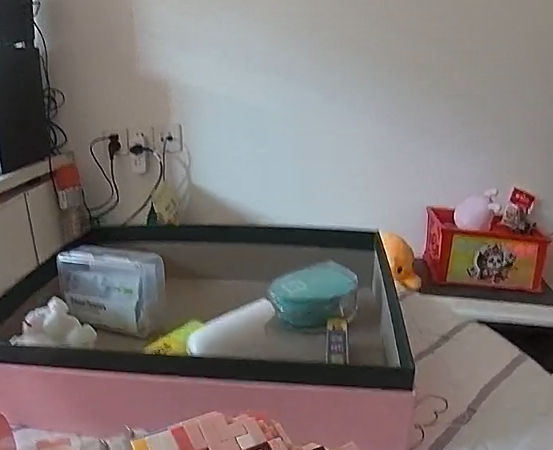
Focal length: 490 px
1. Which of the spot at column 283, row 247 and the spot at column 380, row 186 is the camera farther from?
the spot at column 380, row 186
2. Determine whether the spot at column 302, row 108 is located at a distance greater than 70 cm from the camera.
yes
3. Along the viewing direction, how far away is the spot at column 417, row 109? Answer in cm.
137 cm
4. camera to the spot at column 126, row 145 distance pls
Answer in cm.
147 cm
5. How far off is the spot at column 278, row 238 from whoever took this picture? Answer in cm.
46 cm
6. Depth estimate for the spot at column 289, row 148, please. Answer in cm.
143 cm
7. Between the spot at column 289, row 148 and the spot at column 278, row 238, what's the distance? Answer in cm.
101 cm
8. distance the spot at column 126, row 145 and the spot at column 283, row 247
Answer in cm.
115 cm
